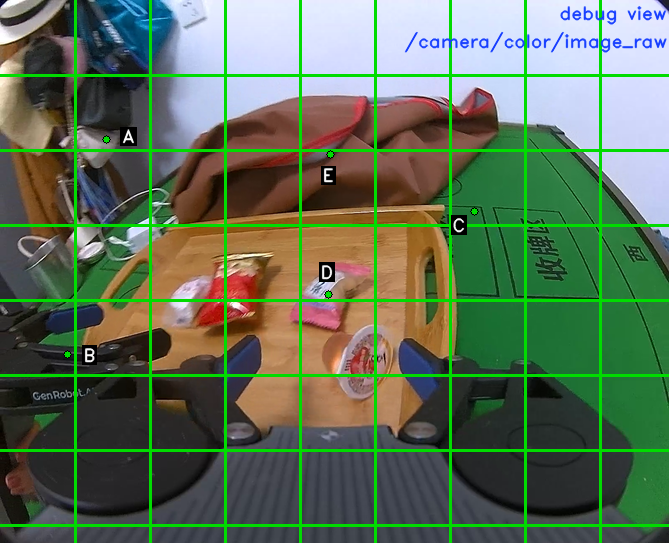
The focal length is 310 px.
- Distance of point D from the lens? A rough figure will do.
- Approximately 10 inches
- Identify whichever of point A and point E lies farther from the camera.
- Point A
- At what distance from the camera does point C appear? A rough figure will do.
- Approximately 14 inches
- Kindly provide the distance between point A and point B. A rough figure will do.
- Approximately 31 inches
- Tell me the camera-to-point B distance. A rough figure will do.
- Approximately 4 inches
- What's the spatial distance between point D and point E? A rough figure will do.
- Approximately 7 inches
